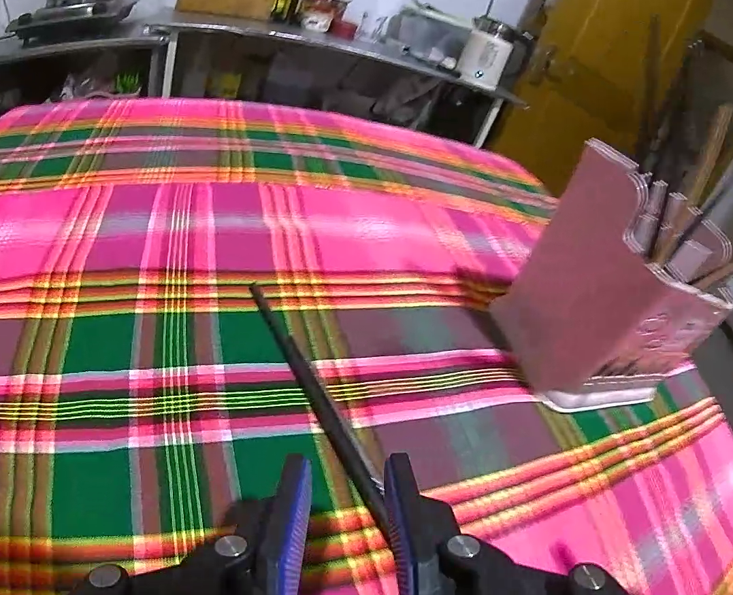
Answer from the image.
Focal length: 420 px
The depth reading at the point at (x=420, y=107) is 1.514m.
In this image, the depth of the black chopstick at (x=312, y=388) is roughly 0.192m.
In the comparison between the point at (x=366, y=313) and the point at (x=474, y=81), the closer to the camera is the point at (x=366, y=313).
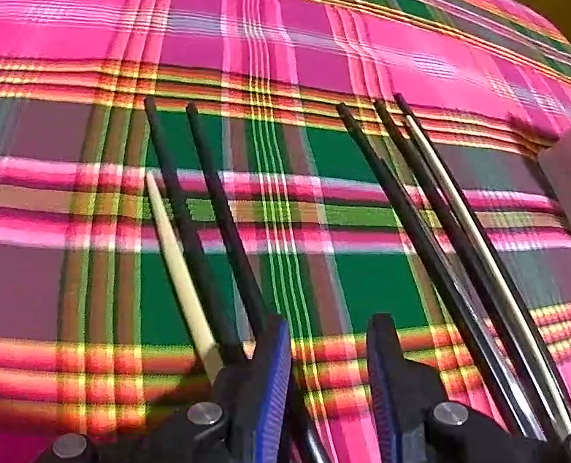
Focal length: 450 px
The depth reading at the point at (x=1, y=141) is 0.165m.
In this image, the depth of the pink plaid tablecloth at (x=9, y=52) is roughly 0.192m.
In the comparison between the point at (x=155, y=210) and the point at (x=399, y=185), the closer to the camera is the point at (x=155, y=210).
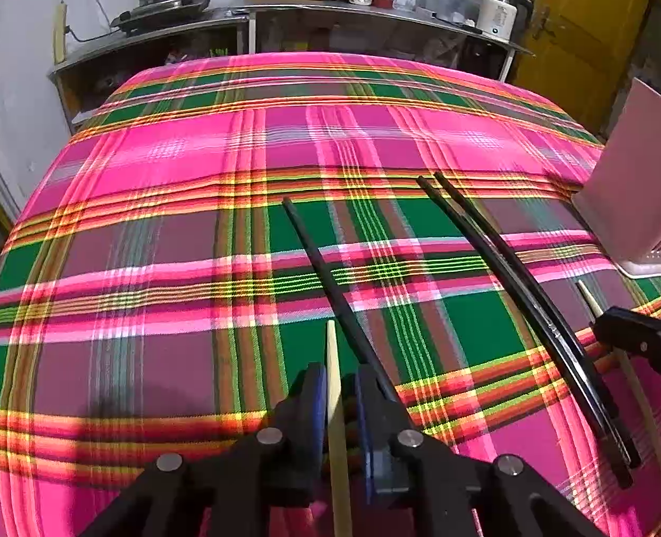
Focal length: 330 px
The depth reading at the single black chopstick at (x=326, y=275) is 0.156m.
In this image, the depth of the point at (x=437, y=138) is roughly 0.256m.
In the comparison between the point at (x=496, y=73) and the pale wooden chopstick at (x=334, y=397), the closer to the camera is the pale wooden chopstick at (x=334, y=397).
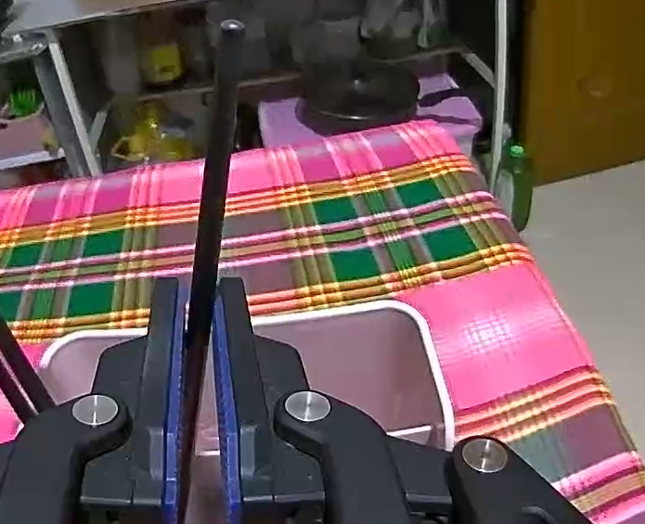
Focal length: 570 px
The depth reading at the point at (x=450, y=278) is 0.422m.
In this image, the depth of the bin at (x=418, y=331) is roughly 0.216m.
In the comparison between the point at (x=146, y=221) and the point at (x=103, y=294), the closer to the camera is the point at (x=103, y=294).
